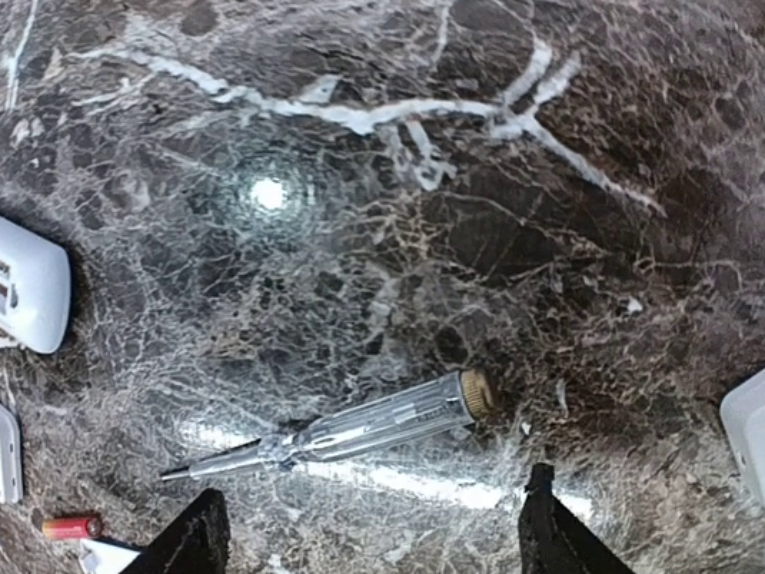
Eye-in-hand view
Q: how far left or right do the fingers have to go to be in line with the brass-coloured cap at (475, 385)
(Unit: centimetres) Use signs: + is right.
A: +2.6
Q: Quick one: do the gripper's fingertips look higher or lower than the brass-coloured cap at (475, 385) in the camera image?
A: lower
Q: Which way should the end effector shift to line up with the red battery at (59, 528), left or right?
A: left
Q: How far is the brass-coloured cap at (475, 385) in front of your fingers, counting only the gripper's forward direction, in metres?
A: 0.033
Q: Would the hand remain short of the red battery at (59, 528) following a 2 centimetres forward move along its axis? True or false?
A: true
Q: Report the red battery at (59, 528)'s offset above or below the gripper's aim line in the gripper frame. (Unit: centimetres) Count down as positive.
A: +10.4
